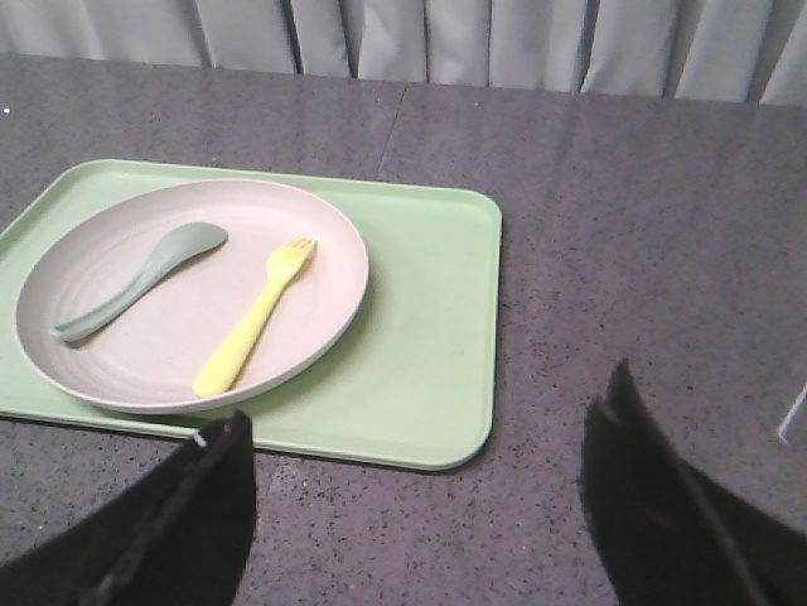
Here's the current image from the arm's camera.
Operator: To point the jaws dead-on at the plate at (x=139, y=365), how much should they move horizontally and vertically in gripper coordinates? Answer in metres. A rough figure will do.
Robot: left 0.17, then down 0.11
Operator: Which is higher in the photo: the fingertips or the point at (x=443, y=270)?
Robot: The point at (x=443, y=270)
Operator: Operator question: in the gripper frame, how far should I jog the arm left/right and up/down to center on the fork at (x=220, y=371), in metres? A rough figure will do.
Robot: left 0.11, then down 0.11
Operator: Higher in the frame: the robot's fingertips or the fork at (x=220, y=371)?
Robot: The fork at (x=220, y=371)
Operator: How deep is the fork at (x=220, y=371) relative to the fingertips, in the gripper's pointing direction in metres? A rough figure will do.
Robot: 0.24
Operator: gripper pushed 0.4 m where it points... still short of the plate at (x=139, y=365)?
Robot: No
